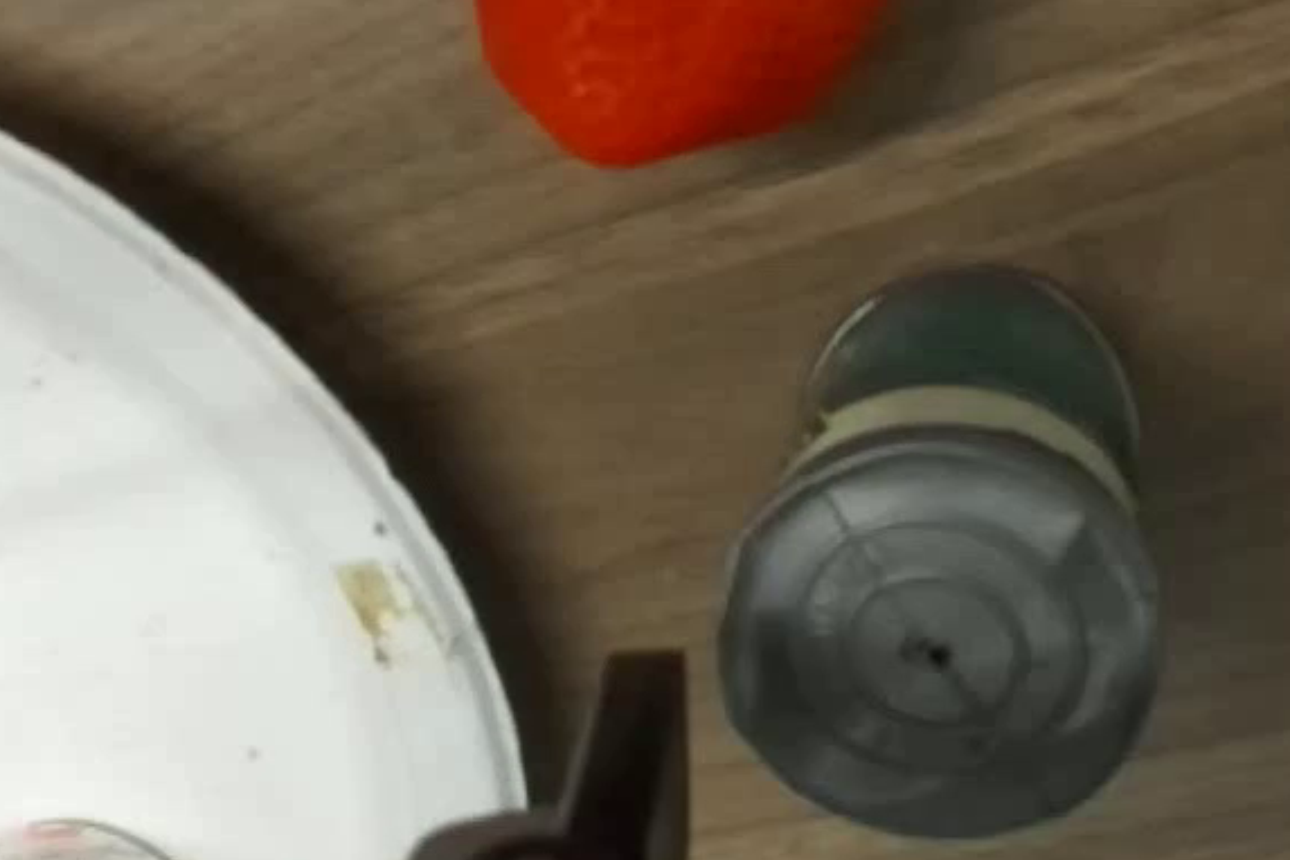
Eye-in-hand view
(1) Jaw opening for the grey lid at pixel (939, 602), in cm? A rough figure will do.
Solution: 4 centimeters.
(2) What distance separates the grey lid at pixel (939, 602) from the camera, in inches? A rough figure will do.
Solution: 6 inches.
